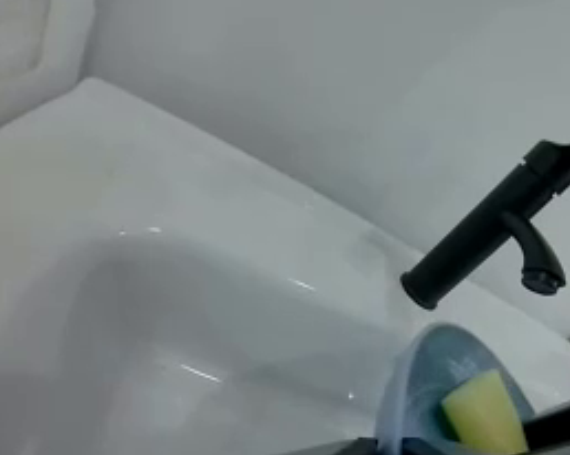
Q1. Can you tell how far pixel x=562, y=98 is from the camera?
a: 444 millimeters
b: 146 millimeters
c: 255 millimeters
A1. c: 255 millimeters

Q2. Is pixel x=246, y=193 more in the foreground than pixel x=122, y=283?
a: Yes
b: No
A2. b: No

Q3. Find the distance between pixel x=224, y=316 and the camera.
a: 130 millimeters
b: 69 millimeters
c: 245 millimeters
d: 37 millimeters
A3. c: 245 millimeters

